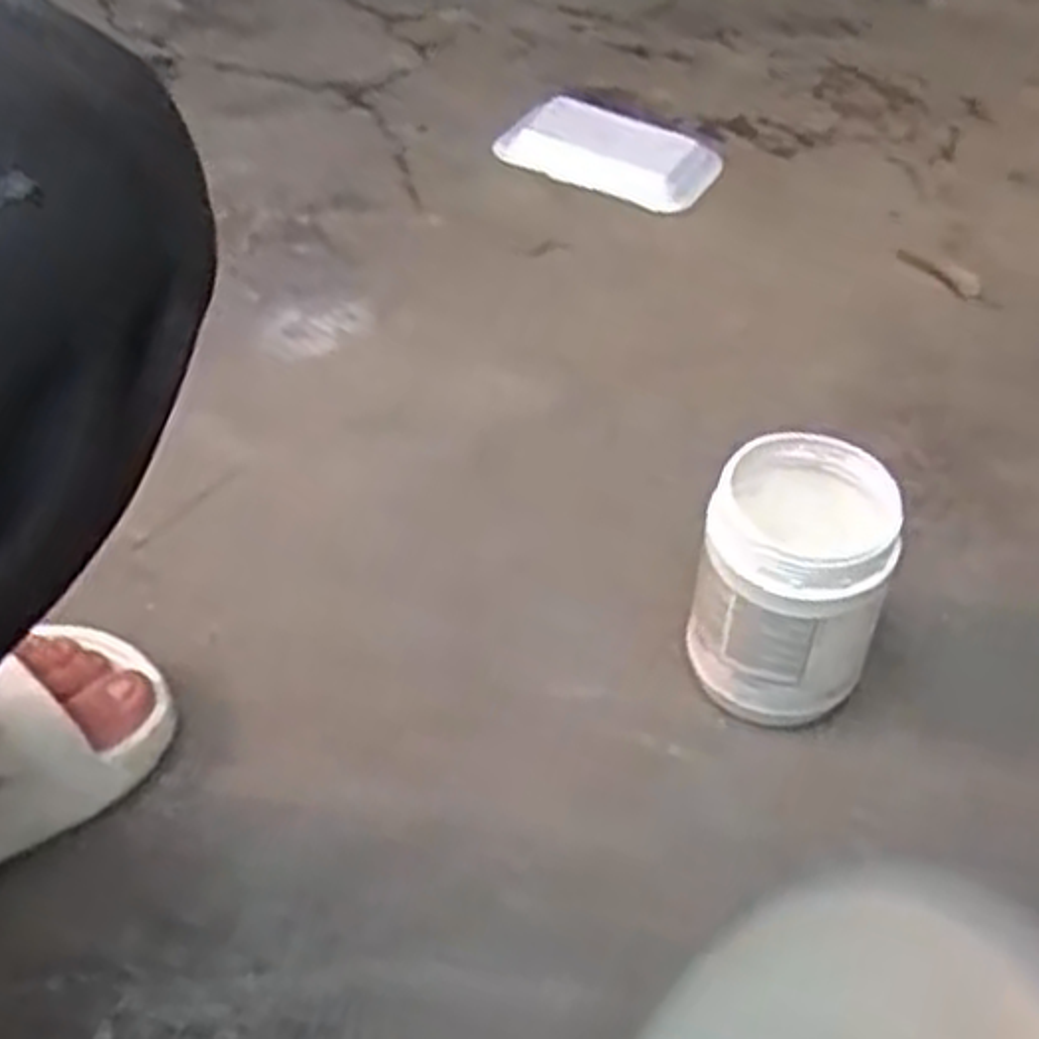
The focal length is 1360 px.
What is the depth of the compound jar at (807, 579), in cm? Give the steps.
Edge pixels: (793, 431), (793, 727)
Real span ≈ 16.0 cm
Span in the image = 727 - 431 = 296 px
Distance from the camera = focal length × real span / span in the image = 1360 × 16.0 / 296 = 73.5 cm
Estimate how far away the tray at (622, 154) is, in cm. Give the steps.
Edge pixels: (514, 122), (711, 186)
Real span ≈ 16.9 cm
Span in the image = √((711 - 514)² + (186 - 122)²) = 207 px
Distance from the camera = focal length × real span / span in the image = 1360 × 16.9 / 207 = 111.0 cm
